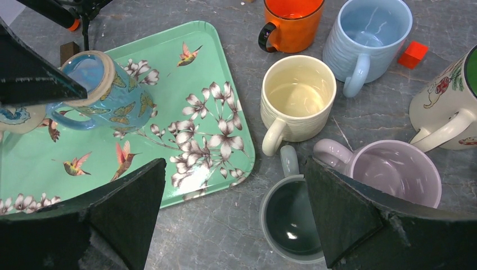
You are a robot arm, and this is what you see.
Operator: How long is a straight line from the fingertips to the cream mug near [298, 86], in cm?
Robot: 27.0
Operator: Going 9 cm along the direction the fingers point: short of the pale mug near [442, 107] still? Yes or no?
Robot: Yes
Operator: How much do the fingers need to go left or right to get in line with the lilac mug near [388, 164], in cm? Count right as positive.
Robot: 21.0
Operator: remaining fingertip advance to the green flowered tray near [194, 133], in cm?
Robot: 16.8
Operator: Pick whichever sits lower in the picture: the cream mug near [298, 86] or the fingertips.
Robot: The fingertips
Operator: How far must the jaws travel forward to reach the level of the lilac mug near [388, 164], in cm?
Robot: 9.9
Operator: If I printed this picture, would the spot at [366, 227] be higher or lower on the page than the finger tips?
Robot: Lower
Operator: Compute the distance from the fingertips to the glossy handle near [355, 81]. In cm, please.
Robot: 24.2
